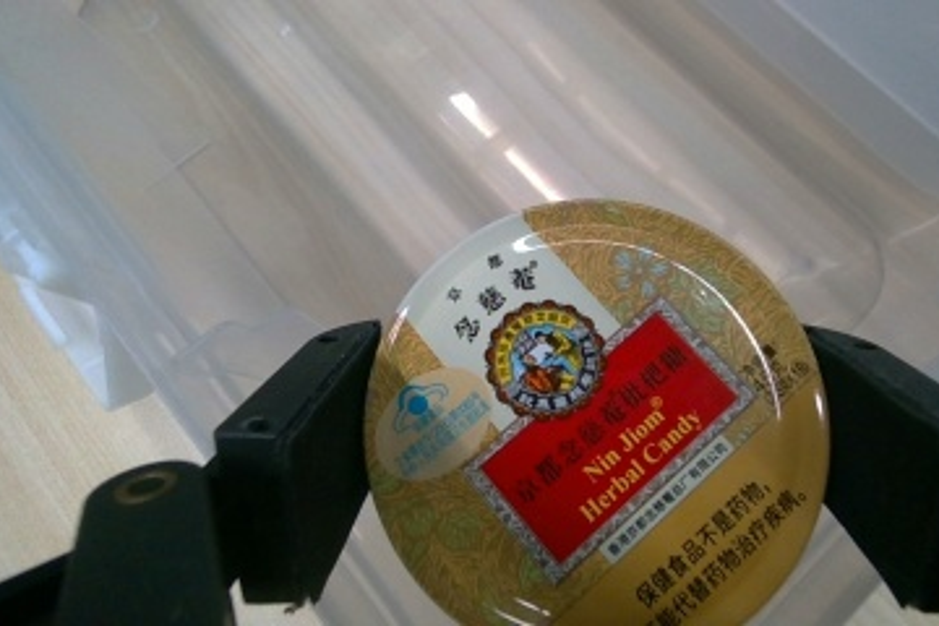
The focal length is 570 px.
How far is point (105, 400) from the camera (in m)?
0.139
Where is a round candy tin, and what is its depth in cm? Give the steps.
Pixel: (596, 434)
Edges: (369, 412), (822, 412)
Size in pixels = 822 − 369 = 453 px
True size ≈ 5.9 cm
Distance from the camera = focal length × true size / size in pixels = 570 × 5.9 / 453 = 7.4 cm
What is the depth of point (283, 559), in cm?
6.4
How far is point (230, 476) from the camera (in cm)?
6.2
